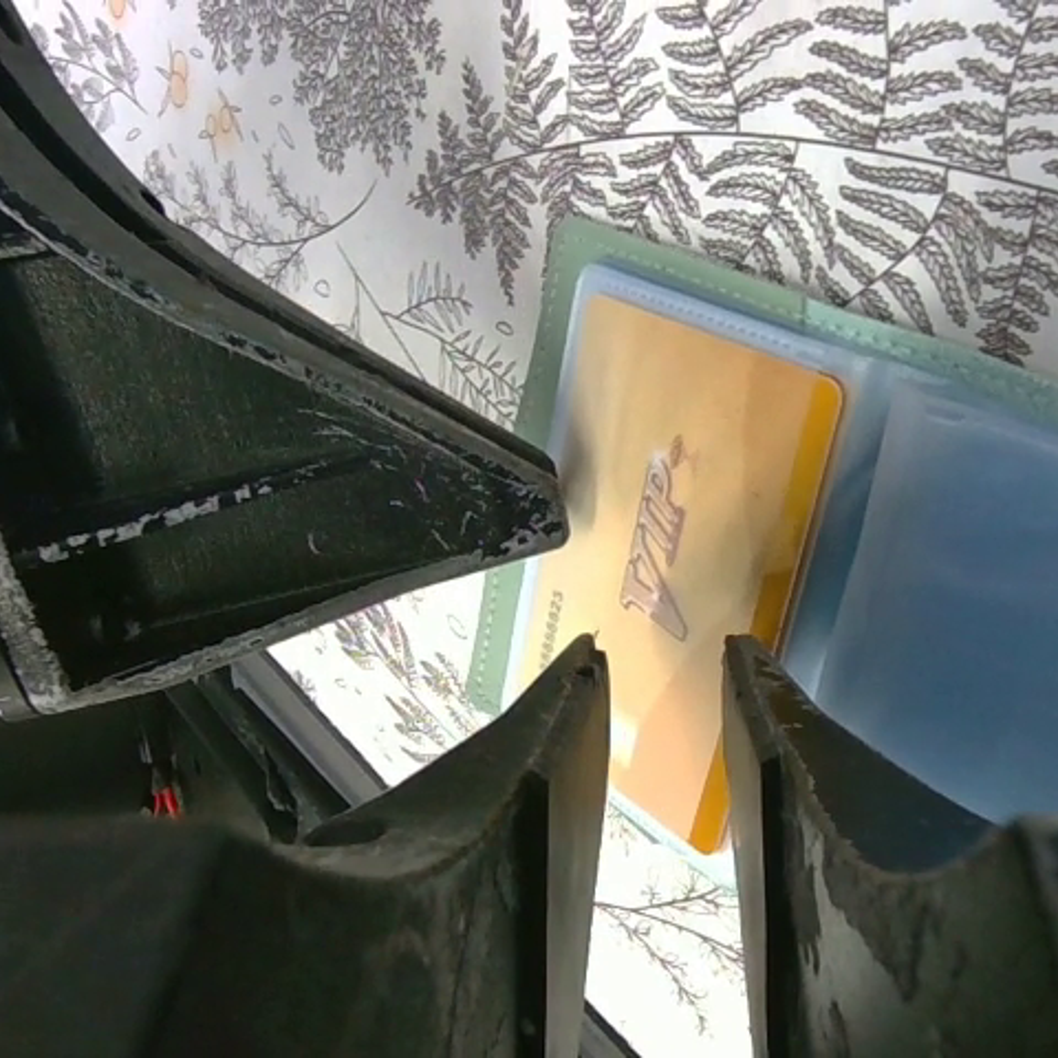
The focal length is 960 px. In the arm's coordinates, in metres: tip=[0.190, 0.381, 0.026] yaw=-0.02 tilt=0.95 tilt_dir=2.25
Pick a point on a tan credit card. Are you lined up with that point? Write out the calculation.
Tan credit card: at (697, 419)
Where the gripper would land if lowered straight down: (711, 640)
Offset right in the image ≈ -0.003 m
Offset up in the image ≈ 0.036 m
Image right, in the arm's axes = (cos(yaw), sin(yaw)) = (cos(-0.02), sin(-0.02)) = (1.000, -0.020)
Image up, in the arm's axes = (-sin(yaw), cos(yaw)) = (0.020, 1.000)
Move = offset right * image right + offset up * image up = -0.003 * (1.000, -0.020) + 0.036 * (0.020, 1.000) = (-0.002, 0.036) m
Target = tip + move = (0.190, 0.381) + (-0.002, 0.036) = (0.188, 0.417) m
Distance to move = sqrt((-0.002)^2 + 0.036^2) = 0.036 m
Lined up (within 0.02 m)? 0.036 >= 0.02, so no
